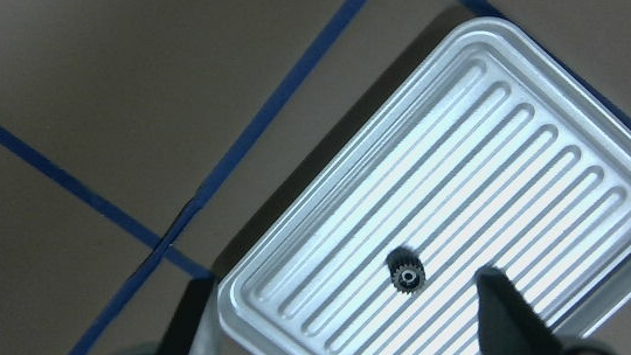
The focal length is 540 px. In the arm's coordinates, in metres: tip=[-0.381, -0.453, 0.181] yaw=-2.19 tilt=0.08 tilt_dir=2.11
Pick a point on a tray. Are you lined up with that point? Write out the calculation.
Tray: pixel (538, 162)
Where the gripper would land: (336, 154)
Offset right in the picture ≈ 0.122 m
Offset up in the picture ≈ -0.008 m
Picture right, in the arm's axes = (cos(yaw), sin(yaw)) = (cos(-2.19), sin(-2.19)) = (-0.580, -0.814)
Picture up, in the arm's axes = (-sin(yaw), cos(yaw)) = (0.814, -0.580)
Move = offset right * picture right + offset up * picture up = 0.122 * (-0.580, -0.814) + (-0.008) * (0.814, -0.580) = (-0.077, -0.095) m
Goal = tip + move = (-0.381, -0.453) + (-0.077, -0.095) = (-0.458, -0.548) m
Distance to move = sqrt((-0.077)^2 + (-0.095)^2) = 0.122 m
Lined up (within 0.02 m)? 0.122 >= 0.02, so no
